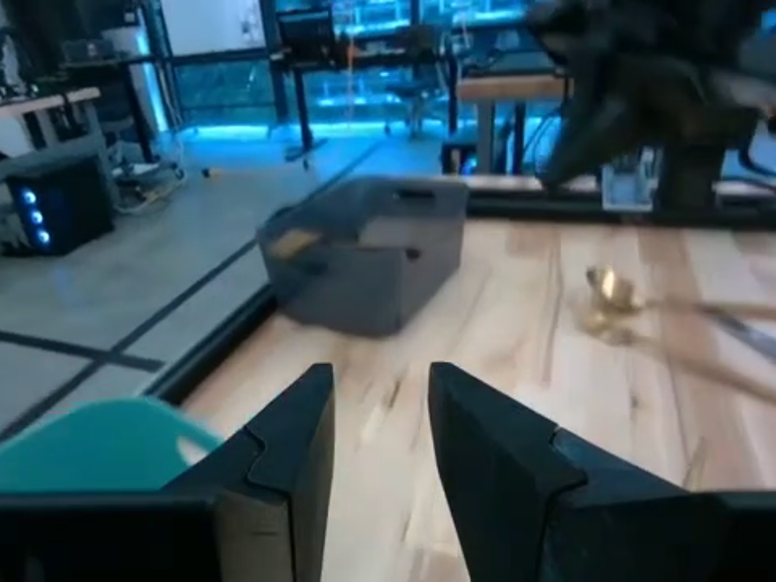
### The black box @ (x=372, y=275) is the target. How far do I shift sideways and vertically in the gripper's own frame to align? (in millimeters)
19 mm to the right and 69 mm down

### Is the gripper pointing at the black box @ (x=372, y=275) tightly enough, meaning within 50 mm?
nope

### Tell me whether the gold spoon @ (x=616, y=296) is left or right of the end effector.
right

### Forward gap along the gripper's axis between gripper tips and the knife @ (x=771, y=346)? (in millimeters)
242 mm

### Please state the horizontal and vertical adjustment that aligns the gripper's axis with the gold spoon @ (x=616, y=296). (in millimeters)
235 mm to the right and 100 mm down

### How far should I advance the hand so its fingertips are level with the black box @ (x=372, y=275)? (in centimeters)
29.2 cm

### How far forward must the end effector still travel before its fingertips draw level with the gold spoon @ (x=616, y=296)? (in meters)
0.331 m

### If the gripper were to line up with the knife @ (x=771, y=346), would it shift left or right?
right

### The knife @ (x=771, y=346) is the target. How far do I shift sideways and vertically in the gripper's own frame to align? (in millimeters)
304 mm to the right and 106 mm down

